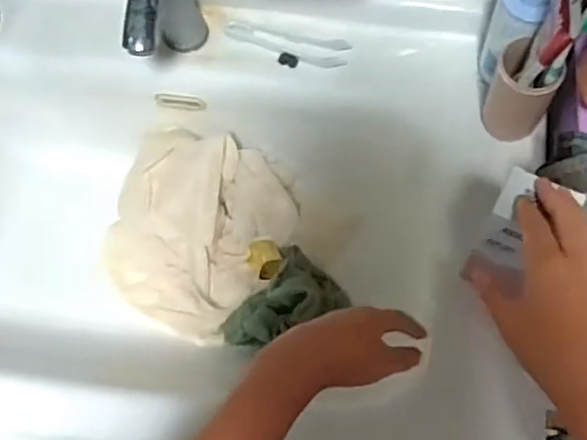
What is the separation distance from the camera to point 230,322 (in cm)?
70.6

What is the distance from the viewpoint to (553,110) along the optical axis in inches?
23.99

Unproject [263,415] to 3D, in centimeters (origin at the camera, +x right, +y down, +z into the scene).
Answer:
(-1.6, 11.0, 35.3)

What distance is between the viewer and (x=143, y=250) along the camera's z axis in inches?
28.67

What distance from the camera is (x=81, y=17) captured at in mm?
728

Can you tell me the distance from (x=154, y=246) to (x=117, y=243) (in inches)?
2.26

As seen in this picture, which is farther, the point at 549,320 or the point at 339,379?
the point at 339,379

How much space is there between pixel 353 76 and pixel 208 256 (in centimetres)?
25.5

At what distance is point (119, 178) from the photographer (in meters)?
0.769

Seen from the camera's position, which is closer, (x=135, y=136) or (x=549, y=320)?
(x=549, y=320)

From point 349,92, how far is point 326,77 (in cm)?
3.0

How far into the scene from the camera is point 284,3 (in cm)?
68.0

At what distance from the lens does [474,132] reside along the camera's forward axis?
0.641 m

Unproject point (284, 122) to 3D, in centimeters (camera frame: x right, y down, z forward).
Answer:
(-0.8, -11.4, 73.0)

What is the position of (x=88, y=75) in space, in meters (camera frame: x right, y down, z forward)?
(-0.233, -0.167, 0.746)

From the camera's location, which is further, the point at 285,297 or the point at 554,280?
the point at 285,297

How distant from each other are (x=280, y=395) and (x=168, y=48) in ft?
1.501

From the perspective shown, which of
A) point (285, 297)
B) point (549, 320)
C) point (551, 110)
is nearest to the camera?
point (549, 320)

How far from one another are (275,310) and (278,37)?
0.298 meters

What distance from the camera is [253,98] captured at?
72.3 centimetres

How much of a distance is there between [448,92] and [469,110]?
3.0cm

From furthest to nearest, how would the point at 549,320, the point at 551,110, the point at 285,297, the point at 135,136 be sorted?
1. the point at 135,136
2. the point at 285,297
3. the point at 551,110
4. the point at 549,320

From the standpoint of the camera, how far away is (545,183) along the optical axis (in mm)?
415
